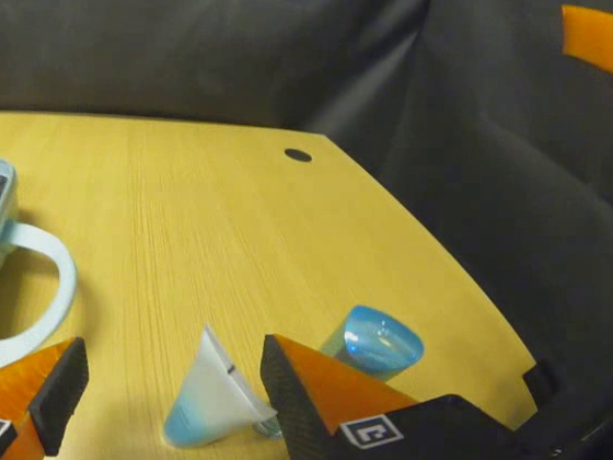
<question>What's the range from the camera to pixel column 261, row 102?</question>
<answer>0.655 m</answer>
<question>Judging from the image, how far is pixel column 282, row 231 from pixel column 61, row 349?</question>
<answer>0.327 m</answer>
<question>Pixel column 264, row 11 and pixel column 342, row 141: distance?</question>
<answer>0.387 m</answer>
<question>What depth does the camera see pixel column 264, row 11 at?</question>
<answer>0.527 m</answer>
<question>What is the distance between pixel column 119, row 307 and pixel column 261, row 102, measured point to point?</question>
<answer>0.547 m</answer>
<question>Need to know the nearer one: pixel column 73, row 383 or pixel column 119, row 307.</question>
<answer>pixel column 73, row 383</answer>
